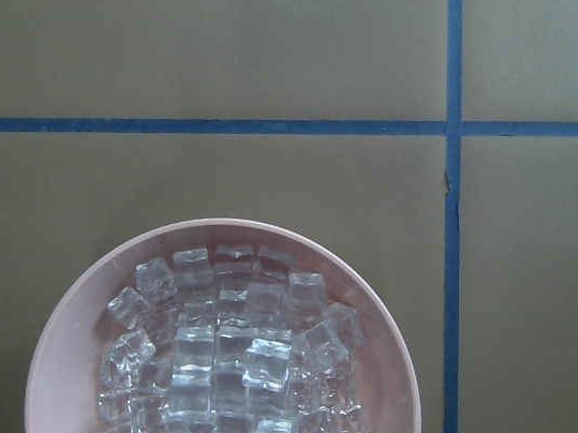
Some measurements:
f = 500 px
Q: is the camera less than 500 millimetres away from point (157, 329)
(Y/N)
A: Y
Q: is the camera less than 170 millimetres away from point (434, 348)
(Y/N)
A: N
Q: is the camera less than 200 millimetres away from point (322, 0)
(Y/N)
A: N
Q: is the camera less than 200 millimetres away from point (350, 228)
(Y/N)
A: N
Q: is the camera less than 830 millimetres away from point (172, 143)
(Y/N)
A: Y
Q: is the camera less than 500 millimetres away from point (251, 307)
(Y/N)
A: Y
